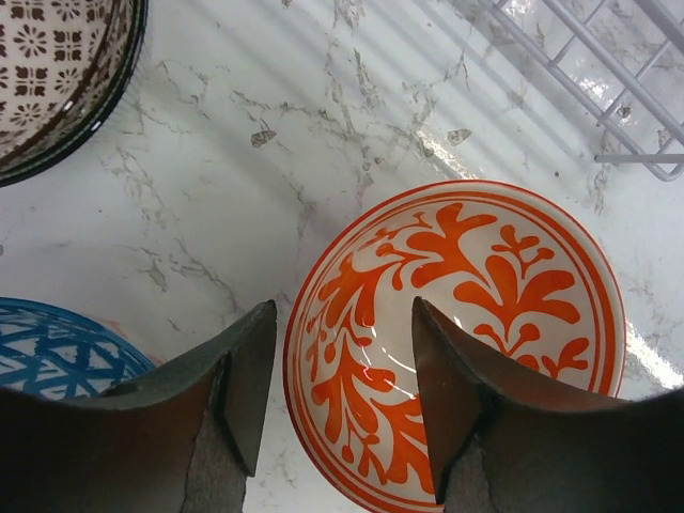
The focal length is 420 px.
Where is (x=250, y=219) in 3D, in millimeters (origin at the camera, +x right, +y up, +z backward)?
(-41, 16, -176)

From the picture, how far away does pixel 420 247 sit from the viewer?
0.540 feet

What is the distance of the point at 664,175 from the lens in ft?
0.569

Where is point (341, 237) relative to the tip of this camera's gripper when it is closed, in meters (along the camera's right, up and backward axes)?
(0.000, 0.024, 0.027)

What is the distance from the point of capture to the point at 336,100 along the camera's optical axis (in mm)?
176

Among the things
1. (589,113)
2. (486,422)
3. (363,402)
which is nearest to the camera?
(486,422)

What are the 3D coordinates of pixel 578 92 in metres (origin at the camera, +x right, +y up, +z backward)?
(0.097, 0.070, -0.175)

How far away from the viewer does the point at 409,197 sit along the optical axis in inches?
4.90

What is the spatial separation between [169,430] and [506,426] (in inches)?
1.93

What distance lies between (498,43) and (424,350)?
142mm

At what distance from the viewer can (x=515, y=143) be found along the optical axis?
0.618 feet

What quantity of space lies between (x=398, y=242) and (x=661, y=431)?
12.6cm

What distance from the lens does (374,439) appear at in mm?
157

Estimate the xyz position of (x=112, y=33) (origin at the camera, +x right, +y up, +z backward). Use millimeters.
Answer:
(-54, 51, -95)

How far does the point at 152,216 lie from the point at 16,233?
0.052 m

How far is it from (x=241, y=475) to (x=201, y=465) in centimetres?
2.9

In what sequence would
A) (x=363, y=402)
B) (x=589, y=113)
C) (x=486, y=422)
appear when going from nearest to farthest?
(x=486, y=422), (x=363, y=402), (x=589, y=113)

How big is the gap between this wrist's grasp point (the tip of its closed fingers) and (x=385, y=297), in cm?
2.9

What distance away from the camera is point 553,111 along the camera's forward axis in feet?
0.621

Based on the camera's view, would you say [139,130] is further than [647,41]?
No

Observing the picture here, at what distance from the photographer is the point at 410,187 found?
0.604ft

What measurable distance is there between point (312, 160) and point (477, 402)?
0.424 ft

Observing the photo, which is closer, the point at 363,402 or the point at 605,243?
the point at 363,402

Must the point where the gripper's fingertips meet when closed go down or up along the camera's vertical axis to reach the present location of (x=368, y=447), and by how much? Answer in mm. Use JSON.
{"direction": "down", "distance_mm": 50}

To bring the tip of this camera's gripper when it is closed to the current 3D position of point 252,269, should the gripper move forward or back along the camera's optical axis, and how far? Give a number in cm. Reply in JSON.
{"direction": "forward", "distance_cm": 2.9}

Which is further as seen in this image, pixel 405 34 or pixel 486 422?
pixel 405 34

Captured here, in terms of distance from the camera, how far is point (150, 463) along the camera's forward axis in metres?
0.058
